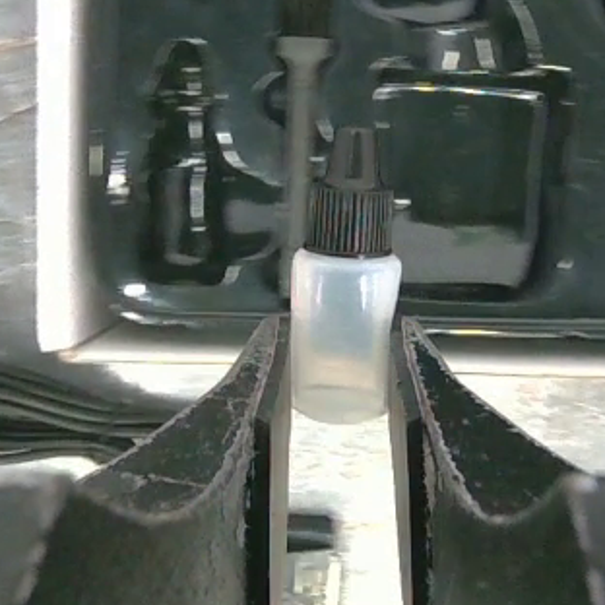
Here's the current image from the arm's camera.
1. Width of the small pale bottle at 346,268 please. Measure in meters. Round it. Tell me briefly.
The true width of the small pale bottle at 346,268 is 0.02 meters.
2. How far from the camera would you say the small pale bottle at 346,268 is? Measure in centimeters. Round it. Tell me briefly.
The range from the camera to the small pale bottle at 346,268 is 14 centimeters.
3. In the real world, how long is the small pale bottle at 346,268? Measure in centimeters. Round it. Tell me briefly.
The span of the small pale bottle at 346,268 along its longest direction is 6 centimeters.
